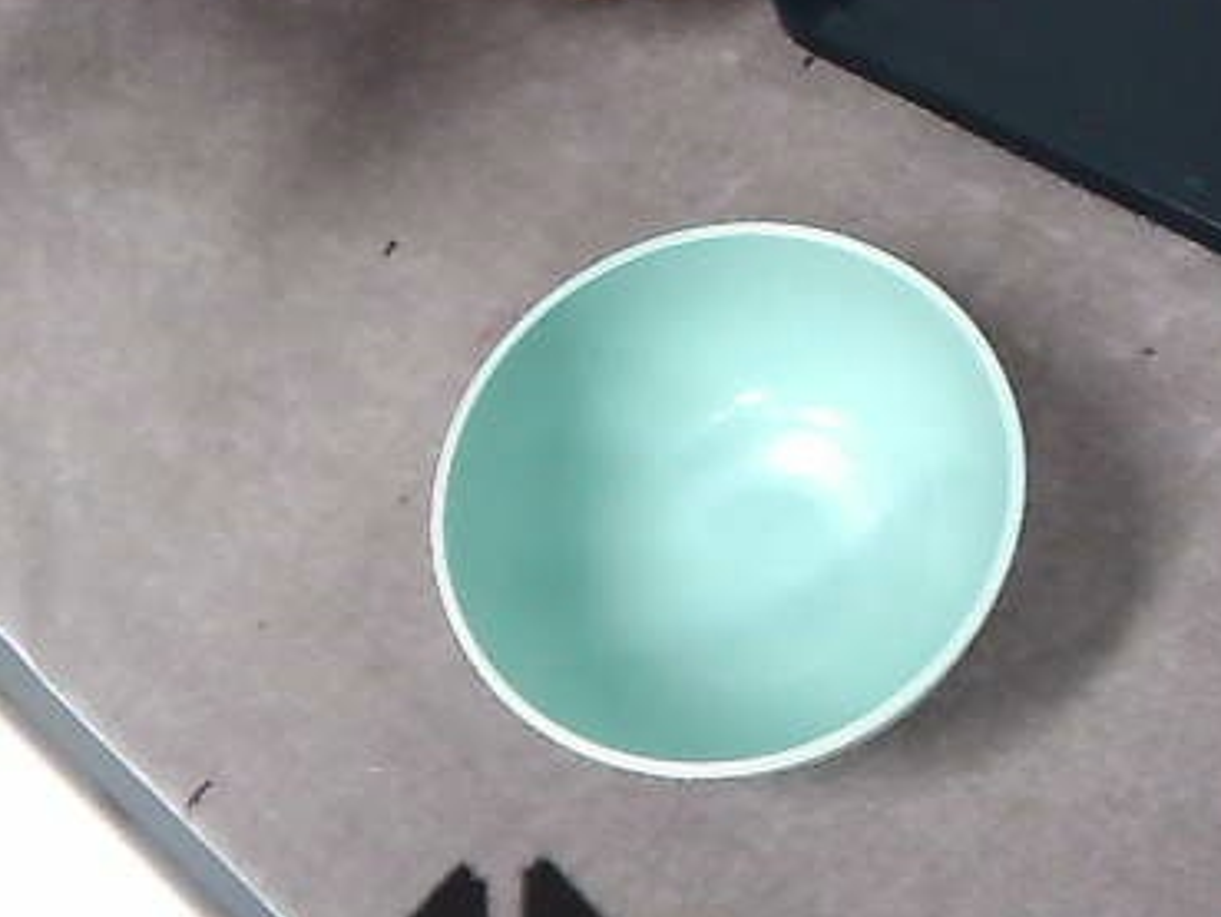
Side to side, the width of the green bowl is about 124 millimetres.
